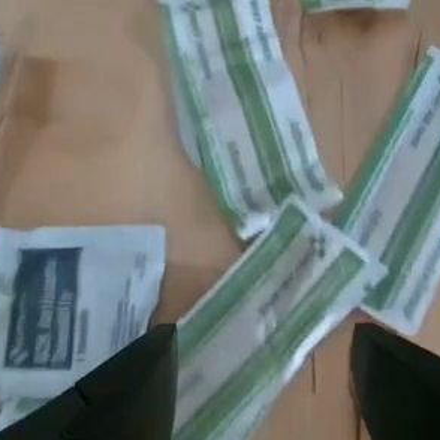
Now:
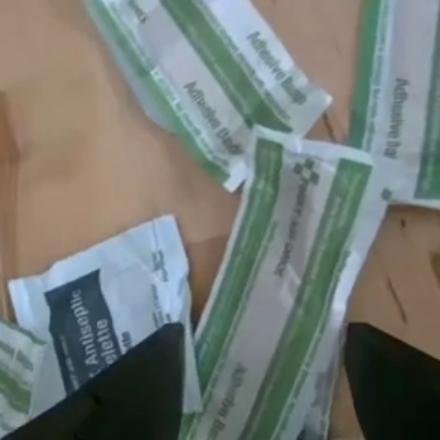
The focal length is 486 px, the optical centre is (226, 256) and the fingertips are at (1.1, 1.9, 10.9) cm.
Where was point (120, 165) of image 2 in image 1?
[139, 173]
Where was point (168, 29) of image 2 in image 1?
[227, 92]
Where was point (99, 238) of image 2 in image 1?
[91, 222]
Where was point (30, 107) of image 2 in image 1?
[74, 84]
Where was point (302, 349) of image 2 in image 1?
[255, 380]
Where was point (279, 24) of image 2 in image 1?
[315, 125]
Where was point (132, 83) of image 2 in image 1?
[181, 119]
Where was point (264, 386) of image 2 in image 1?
[212, 398]
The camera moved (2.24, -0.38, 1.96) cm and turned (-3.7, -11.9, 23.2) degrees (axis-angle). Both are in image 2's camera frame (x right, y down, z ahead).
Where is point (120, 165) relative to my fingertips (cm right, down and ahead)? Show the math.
Match in image 1: (139, 173)
Lens distortion: small
Corrected for the turn = (139, 173) rotated by (3.7, 11.9, -23.2) degrees = (206, 164)
Shift in x = 206 - 120 = 86 px
Pixels from centre = 206 - 226 = -20 px
Depth = (focal length * move right - pixels from centre * move ahead) / shift = (486 * 2.24 - (-20) * 1.96) / 86 = (1088.64 - (-39.2)) / 86 = 1127.84 / 86 = 13.1 cm
Right of the camera = (x - centre x) * depth / focal length = (120 - 226) * 13.1 / 486 = -2.9 cm
Down from the camera = (y - centre y) * depth / focal length = (165 - 256) * 13.1 / 486 = -2.5 cm
Offset = (right, down, depth) - fingertips = (-2.9, -2.5, 13.1) - (1.1, 1.9, 10.9) = (-4.0, -4.4, 2.2) cm
Between the fingers? no
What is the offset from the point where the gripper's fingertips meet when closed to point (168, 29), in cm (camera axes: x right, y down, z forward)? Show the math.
Match in image 1: (227, 92)
Lens distortion: small
Corrected for the turn = (227, 92) rotated by (3.7, 11.9, -23.2) degrees = (254, 48)
Shift in x = 254 - 168 = 86 px
Pixels from centre = 254 - 226 = 28 px
Depth = (focal length * move right - pixels from centre * move ahead) / shift = (486 * 2.24 - 28 * 1.96) / 86 = (1088.64 - 54.88) / 86 = 1033.76 / 86 = 12.0 cm
Right of the camera = (x - centre x) * depth / focal length = (168 - 226) * 12.0 / 486 = -1.4 cm
Down from the camera = (y - centre y) * depth / focal length = (29 - 256) * 12.0 / 486 = -5.6 cm
Offset = (right, down, depth) - fingertips = (-1.4, -5.6, 12.0) - (1.1, 1.9, 10.9) = (-2.5, -7.5, 1.1) cm
Between the fingers? no
